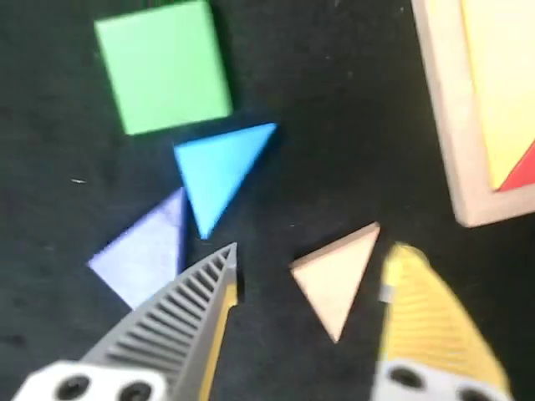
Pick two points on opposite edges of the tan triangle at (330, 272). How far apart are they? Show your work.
True size ~ 2.4 cm
Edge pixels: (296, 260), (359, 283)
Size in pixels = sqrt((359 - 296)**2 + (283 - 260)**2) = 67 px
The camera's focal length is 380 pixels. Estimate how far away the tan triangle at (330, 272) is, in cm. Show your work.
Distance = focal length * true size / size in pixels = 380 * 2.4 / 67 = 13.6 cm
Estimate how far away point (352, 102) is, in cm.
12.5
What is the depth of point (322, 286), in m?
0.140
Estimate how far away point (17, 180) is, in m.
0.139
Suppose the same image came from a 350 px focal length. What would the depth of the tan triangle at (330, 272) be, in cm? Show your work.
Distance = focal length * true size / size in pixels = 350 * 2.4 / 67 = 12.5 cm
